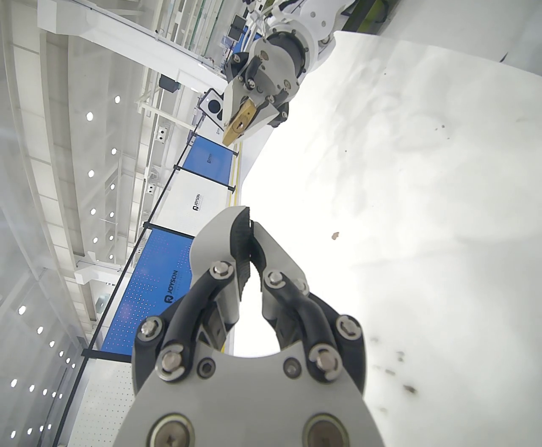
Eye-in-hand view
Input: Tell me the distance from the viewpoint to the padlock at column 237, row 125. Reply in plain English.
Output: In camera coordinates, the padlock at column 237, row 125 has a depth of 18.7 cm.
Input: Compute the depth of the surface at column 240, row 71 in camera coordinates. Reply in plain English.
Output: As far as I can tell, the surface at column 240, row 71 is 19.8 cm from the camera.
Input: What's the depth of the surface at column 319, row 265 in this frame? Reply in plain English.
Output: The surface at column 319, row 265 is at a depth of 30.1 cm.
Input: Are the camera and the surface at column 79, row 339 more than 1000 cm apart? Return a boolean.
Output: False
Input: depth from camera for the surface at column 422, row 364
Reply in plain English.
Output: Seen from the camera, the surface at column 422, row 364 lies at a depth of 15.1 cm.
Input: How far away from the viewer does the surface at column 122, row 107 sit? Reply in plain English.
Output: As far as I can tell, the surface at column 122, row 107 is 470.5 cm from the camera.
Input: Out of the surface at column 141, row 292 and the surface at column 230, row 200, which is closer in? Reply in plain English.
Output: In the depth comparison of the surface at column 141, row 292 and the surface at column 230, row 200, the closer one is the surface at column 141, row 292.
